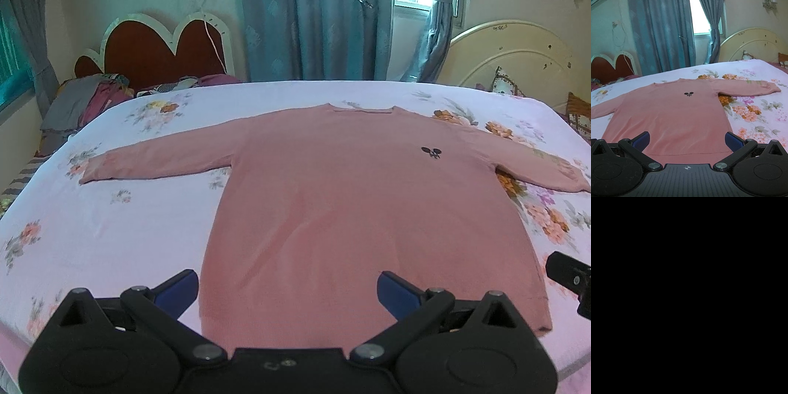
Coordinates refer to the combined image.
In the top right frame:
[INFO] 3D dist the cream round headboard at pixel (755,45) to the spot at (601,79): 2.7 m
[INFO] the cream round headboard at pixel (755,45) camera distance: 1.5 m
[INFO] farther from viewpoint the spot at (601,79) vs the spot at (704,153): the spot at (601,79)
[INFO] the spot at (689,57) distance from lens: 1.6 m
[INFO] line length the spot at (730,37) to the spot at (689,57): 0.7 m
